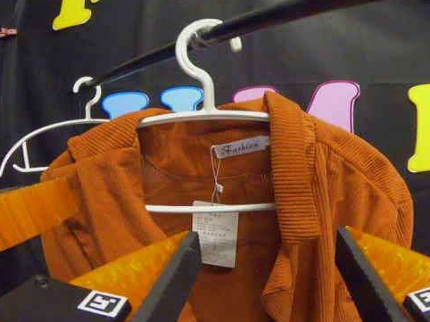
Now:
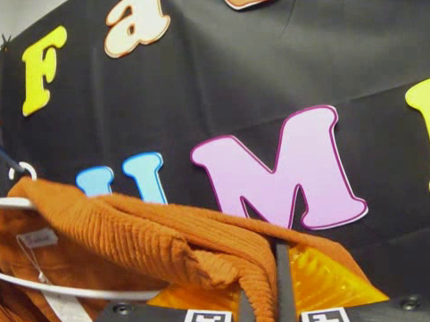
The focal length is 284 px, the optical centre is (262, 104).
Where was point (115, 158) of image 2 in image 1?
[154, 87]
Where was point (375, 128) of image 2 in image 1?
[381, 109]
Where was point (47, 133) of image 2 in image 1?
[79, 51]
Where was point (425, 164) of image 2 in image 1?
[409, 146]
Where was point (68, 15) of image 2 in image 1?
out of view
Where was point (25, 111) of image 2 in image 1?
[56, 25]
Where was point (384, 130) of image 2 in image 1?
[387, 112]
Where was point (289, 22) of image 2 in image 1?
[337, 9]
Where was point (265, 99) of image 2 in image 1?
[305, 64]
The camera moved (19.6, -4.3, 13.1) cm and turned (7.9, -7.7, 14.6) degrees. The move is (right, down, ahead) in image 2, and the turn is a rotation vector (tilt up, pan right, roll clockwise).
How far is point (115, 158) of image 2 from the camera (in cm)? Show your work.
In image 1: (154, 87)
Lens distortion: too large to triangulate
Depth by eye ~ 69.1 cm
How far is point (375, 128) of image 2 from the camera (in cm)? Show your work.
In image 1: (381, 109)
Lens distortion: too large to triangulate
Depth by eye ~ 56.5 cm
